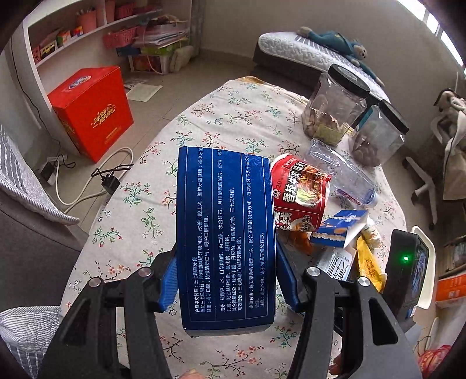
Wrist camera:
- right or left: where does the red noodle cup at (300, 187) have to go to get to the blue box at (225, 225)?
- left
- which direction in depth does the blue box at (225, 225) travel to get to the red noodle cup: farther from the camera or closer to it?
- farther
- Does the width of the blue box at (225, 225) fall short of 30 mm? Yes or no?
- no
